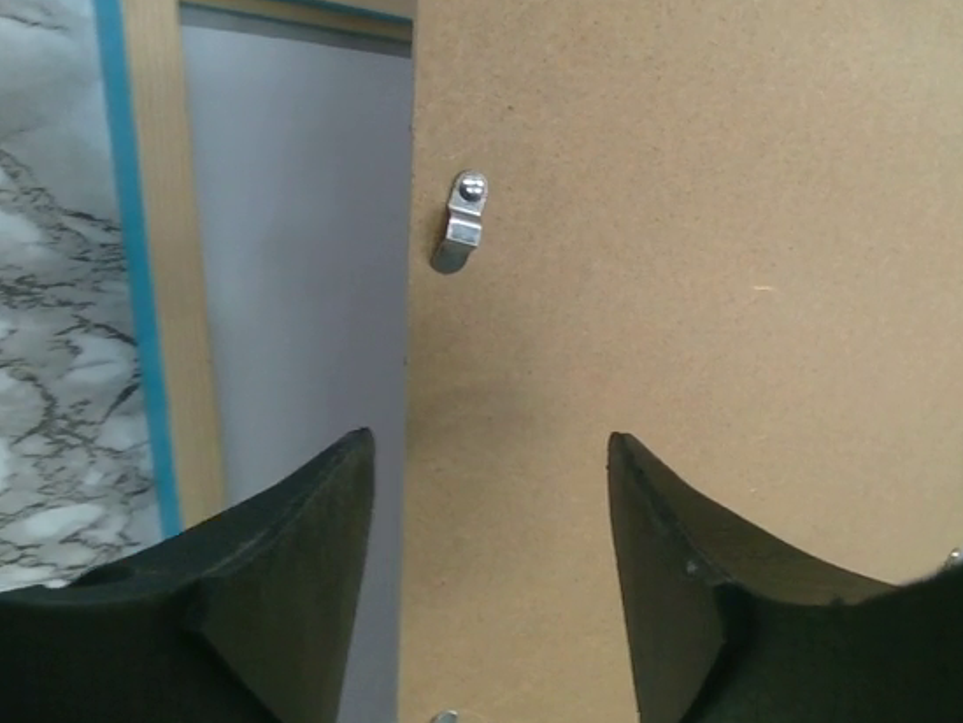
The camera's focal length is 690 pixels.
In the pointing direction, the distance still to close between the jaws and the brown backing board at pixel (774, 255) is 7 cm.
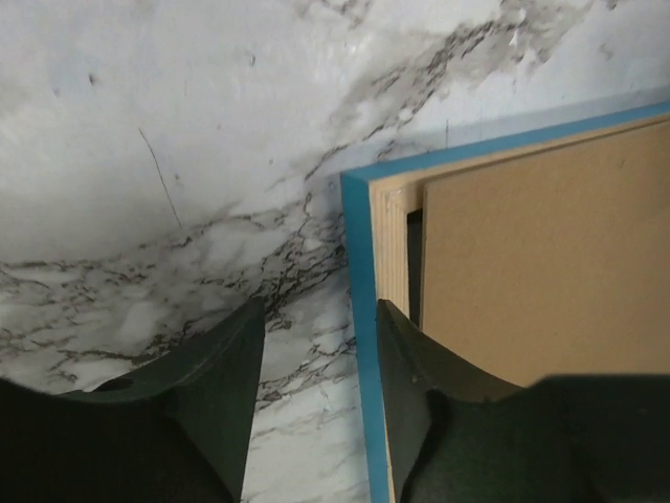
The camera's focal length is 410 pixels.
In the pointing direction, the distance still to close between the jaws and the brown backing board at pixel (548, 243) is 4 cm.
